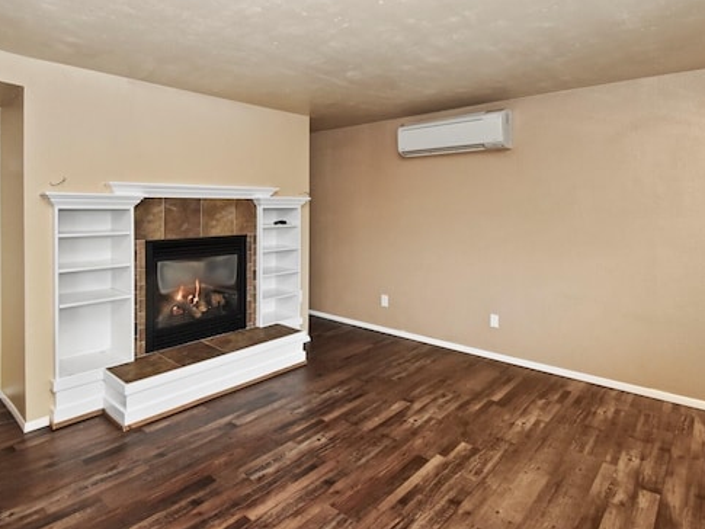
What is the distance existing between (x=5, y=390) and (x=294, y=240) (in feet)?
9.04

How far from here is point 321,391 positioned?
3.59 m

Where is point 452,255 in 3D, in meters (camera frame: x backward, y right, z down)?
(-4.70, 1.00, -0.10)

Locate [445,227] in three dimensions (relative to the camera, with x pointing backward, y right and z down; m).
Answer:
(-4.72, 0.94, -0.38)

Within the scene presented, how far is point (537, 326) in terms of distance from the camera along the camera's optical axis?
4.23m

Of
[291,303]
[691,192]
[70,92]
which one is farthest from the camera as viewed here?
[291,303]

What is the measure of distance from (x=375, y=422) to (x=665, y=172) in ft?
9.26

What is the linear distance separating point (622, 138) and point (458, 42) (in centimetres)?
180

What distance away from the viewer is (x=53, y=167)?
110 inches

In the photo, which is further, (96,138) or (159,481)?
(96,138)

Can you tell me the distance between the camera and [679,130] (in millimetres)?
3471

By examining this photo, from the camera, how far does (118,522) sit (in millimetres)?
2016

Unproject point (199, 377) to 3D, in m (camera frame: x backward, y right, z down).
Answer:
(-3.31, -1.16, 0.85)

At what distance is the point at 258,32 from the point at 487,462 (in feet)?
9.04

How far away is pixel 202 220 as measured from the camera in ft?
12.2

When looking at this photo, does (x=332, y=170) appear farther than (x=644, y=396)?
Yes

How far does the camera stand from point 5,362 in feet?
10.4

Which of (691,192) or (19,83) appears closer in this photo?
(19,83)

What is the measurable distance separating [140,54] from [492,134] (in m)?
2.89

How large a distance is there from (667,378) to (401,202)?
110 inches

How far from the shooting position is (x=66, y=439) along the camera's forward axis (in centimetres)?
271

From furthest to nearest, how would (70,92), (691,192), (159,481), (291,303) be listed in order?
(291,303) → (691,192) → (70,92) → (159,481)

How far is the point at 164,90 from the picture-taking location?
336 cm
